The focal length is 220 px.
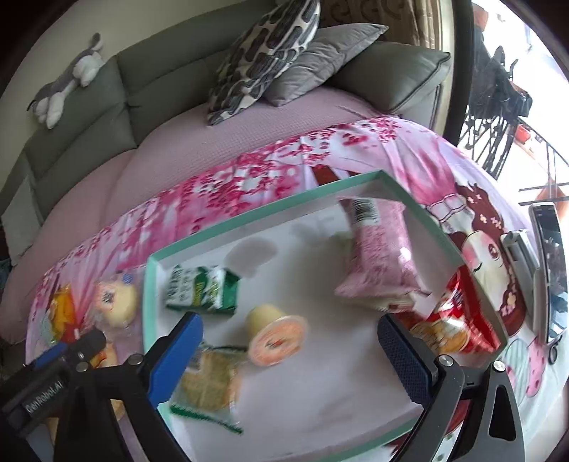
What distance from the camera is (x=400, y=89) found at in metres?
0.35

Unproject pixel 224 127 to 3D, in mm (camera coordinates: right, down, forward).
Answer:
(-142, -272, 413)

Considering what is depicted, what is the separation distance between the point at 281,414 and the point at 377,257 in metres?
0.14

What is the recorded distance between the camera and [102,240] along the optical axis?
304 mm

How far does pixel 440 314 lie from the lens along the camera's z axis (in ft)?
0.36

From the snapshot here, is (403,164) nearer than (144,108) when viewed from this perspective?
Yes

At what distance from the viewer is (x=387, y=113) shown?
39.6 cm

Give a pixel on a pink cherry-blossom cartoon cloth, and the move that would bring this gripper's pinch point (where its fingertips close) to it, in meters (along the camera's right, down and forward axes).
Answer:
(221,199), offset (-0.095, -0.108, 0.159)

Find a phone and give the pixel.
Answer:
(549, 270)

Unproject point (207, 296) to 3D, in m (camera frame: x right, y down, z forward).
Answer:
(-0.069, 0.039, 0.176)

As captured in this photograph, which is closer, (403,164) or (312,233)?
(312,233)

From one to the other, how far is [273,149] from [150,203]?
241 millimetres

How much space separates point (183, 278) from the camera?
192mm

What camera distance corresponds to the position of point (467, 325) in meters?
0.10

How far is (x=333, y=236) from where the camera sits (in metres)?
0.22

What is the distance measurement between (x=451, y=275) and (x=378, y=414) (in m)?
0.14

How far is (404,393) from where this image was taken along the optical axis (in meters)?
0.13

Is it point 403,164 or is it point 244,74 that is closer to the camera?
point 403,164

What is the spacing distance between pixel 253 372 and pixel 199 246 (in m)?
0.14
